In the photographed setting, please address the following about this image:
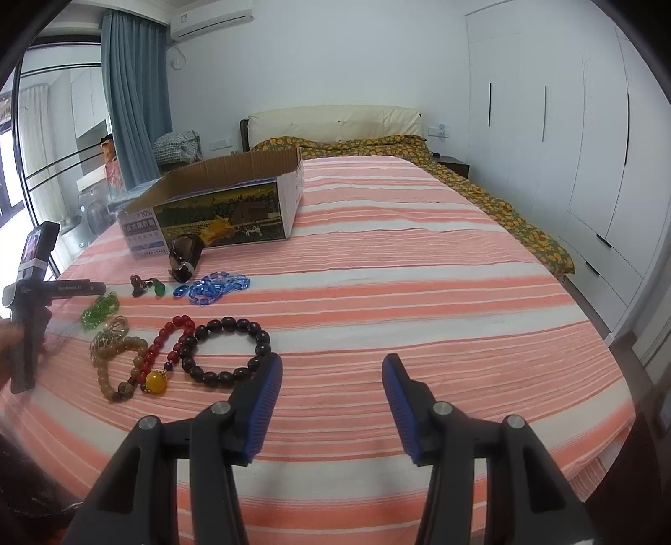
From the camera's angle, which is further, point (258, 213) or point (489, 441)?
point (258, 213)

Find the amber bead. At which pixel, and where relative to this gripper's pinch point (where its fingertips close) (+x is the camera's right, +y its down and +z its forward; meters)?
(157, 382), offset (-0.134, 0.034, 0.025)

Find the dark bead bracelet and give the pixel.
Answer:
(228, 349)

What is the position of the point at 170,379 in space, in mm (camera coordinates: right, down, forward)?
(-128, 72, 168)

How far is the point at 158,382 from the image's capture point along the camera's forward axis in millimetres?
156

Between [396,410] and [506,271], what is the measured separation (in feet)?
0.82

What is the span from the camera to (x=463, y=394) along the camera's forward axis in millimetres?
149

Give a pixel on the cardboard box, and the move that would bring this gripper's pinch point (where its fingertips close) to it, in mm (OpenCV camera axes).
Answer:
(217,210), offset (-145, -137, 165)

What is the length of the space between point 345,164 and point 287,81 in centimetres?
202.0

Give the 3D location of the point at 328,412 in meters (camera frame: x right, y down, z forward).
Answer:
(-0.002, 0.077, 0.150)

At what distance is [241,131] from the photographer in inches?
80.15

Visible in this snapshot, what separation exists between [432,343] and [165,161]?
258.4cm

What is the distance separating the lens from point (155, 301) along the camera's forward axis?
0.25 m

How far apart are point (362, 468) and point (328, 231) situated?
0.28 m

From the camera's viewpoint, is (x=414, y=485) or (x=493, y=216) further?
(x=493, y=216)

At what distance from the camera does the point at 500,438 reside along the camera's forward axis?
6.1 centimetres

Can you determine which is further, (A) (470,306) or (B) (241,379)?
(A) (470,306)

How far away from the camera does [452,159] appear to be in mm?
2228

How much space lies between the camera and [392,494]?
0.344ft

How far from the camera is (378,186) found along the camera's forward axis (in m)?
0.49
